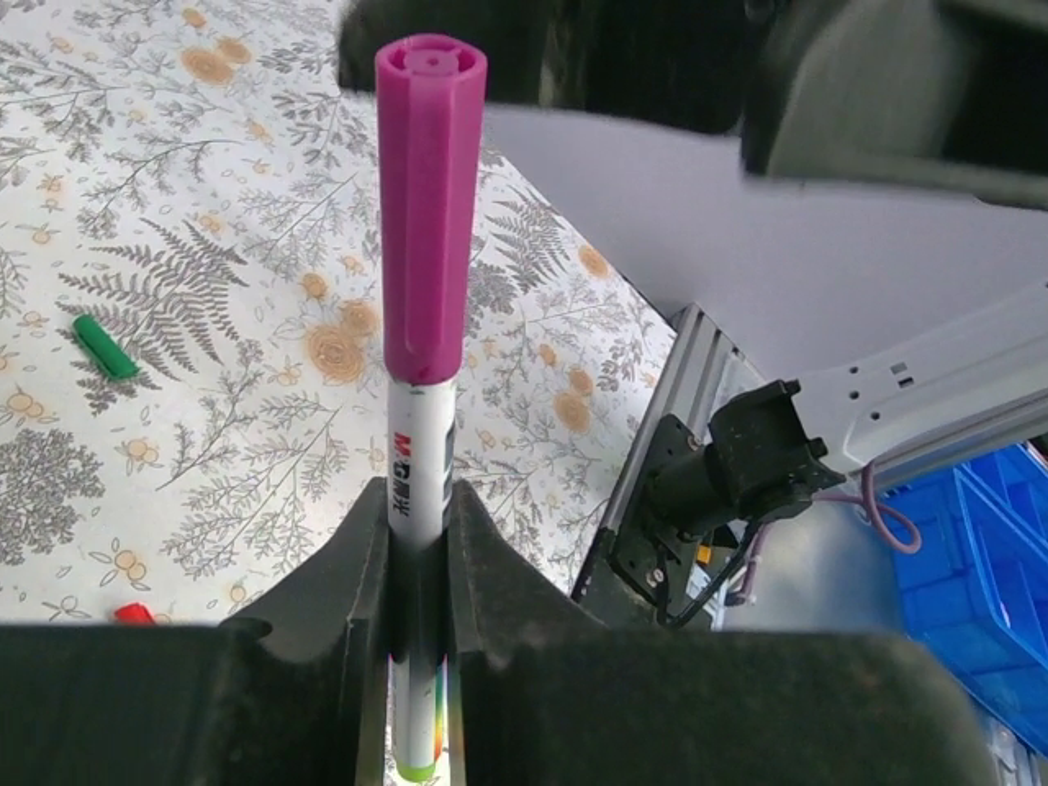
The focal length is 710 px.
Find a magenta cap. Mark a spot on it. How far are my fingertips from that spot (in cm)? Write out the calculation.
Where the fingertips would meet: at (420, 492), depth: about 14.9 cm
Magenta cap: at (431, 69), depth: about 7.6 cm
Forward = object depth - fingertip depth = 7.6 - 14.9 = -7.3 cm
Right of the fingertips: about 0.2 cm
Down from the fingertips: about -5.5 cm
Straight-line distance = sqrt(forward^2 + right^2 + down^2) = sqrt((-7.3)^2 + 0.2^2 + (-5.5)^2) = 9.1 cm
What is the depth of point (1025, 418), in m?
0.674
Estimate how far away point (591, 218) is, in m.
0.812
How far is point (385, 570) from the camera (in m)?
0.100
